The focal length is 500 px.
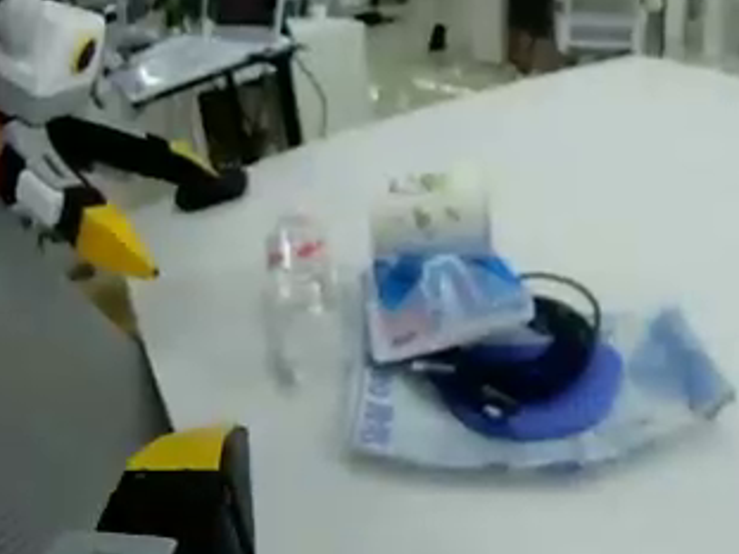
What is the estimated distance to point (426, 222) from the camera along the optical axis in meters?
0.329

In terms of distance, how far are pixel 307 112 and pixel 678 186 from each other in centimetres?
182.0

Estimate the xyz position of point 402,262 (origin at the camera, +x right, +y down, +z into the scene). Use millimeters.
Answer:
(23, -10, 348)

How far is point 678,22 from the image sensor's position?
3024 mm

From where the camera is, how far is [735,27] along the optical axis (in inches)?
65.02

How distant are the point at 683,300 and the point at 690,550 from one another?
0.665 feet

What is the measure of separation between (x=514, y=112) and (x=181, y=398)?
2.049ft

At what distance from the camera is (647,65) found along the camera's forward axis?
3.128 ft

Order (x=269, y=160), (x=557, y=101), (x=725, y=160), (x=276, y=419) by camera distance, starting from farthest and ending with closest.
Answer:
(x=557, y=101), (x=269, y=160), (x=725, y=160), (x=276, y=419)

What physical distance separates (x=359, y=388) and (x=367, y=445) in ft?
0.129

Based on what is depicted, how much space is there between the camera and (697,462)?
213 millimetres

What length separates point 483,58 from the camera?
4.269m

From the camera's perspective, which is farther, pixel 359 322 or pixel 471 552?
pixel 359 322

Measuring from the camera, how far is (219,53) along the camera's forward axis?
29.39 inches

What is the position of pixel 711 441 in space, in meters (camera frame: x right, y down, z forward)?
(0.177, 0.097, 0.220)

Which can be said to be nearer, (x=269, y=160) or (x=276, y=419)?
(x=276, y=419)

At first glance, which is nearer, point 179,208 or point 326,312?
point 326,312

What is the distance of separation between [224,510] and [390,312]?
0.769 feet

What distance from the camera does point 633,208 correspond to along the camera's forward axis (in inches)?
17.19

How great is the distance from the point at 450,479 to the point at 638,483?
96 mm

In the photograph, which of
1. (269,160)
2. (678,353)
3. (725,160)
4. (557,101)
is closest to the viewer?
(678,353)

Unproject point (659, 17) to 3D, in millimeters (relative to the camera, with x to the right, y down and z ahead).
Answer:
(1968, -1861, 2816)

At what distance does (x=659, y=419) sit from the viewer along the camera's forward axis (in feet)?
0.754
